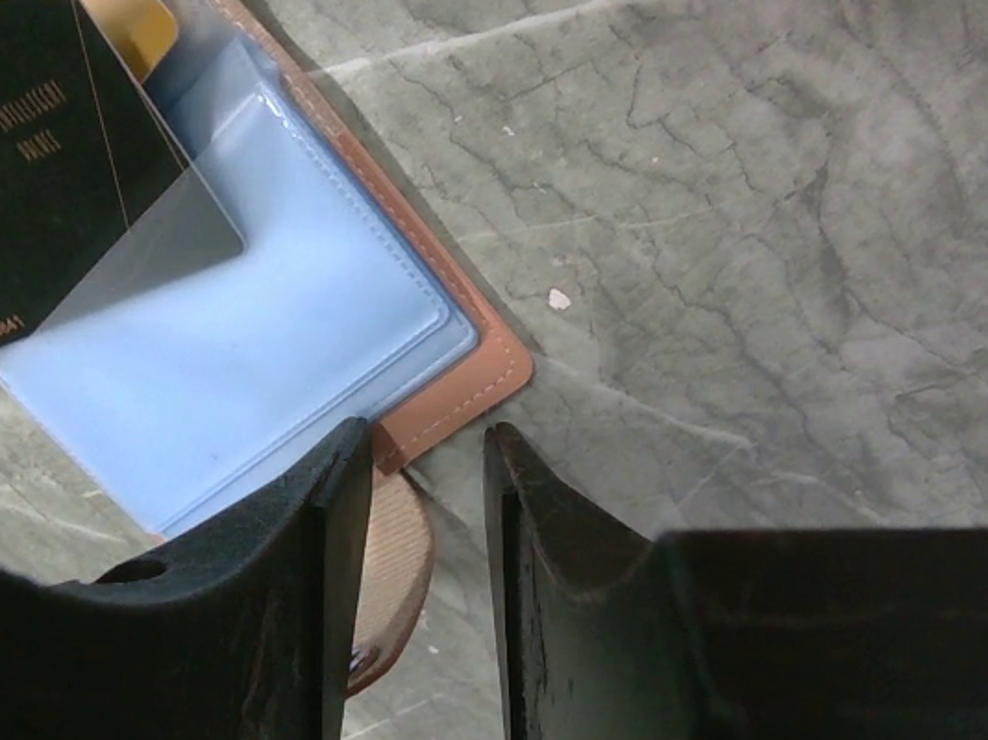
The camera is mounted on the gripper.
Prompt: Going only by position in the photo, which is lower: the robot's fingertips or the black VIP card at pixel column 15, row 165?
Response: the robot's fingertips

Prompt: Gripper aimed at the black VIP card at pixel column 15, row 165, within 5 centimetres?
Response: no

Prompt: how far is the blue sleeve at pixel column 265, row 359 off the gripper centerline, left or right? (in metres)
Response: left 0.035

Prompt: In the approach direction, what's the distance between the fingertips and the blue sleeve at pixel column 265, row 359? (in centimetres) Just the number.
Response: 1.0

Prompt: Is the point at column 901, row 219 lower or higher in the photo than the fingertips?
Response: higher

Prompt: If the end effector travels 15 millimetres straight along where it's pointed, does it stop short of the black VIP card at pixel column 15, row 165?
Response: yes

